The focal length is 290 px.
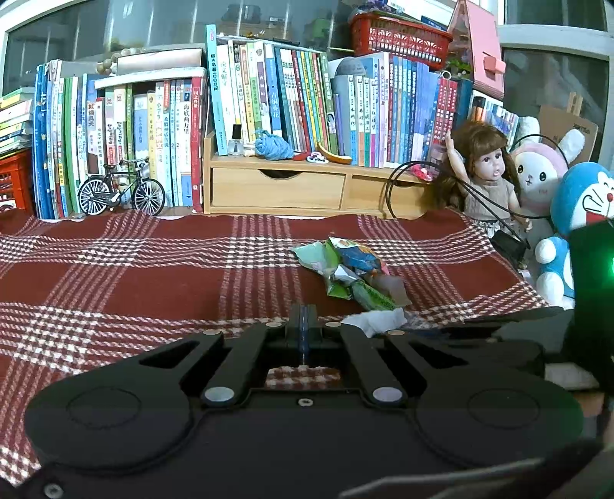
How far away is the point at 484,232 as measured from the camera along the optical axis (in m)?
0.459

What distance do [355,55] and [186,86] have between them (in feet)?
1.148

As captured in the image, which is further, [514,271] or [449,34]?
[449,34]

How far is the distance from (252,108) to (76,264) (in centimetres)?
38.1

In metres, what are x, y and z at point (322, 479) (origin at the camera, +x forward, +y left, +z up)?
(0.037, -0.003, -0.041)

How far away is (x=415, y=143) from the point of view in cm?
54.2

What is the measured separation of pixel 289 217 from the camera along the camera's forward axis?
477 mm

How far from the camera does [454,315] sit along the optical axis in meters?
0.285

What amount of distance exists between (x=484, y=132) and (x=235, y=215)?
46.9 centimetres

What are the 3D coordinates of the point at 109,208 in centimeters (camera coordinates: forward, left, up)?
(41.4, 34.2, 5.8)

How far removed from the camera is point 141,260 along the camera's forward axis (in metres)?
0.307

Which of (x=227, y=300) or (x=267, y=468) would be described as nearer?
(x=267, y=468)

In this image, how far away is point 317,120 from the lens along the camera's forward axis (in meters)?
0.511

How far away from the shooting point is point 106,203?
1.327ft

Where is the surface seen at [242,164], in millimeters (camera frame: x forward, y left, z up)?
(458, 104, 128)

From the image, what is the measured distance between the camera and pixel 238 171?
462mm

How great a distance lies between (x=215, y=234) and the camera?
389 mm

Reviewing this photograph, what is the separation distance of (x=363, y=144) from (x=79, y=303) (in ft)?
1.630

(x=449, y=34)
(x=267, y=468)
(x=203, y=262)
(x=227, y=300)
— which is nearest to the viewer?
(x=267, y=468)

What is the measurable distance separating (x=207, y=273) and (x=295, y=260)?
11.0 centimetres

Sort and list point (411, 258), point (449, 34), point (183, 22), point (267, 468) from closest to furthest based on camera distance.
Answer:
1. point (267, 468)
2. point (411, 258)
3. point (449, 34)
4. point (183, 22)

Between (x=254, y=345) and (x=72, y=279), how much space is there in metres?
0.302

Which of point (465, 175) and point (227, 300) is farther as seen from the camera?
point (465, 175)
